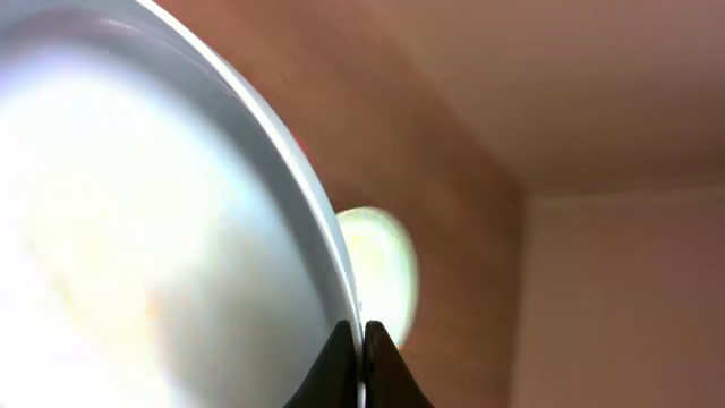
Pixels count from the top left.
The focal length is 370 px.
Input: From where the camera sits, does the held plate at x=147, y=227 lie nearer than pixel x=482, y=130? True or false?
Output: true
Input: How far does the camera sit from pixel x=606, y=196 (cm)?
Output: 74.6 cm
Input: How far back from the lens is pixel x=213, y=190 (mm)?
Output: 117 mm
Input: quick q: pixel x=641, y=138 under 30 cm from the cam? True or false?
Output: false
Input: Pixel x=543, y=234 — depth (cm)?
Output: 79.0 cm
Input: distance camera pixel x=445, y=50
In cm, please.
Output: 50.7 cm
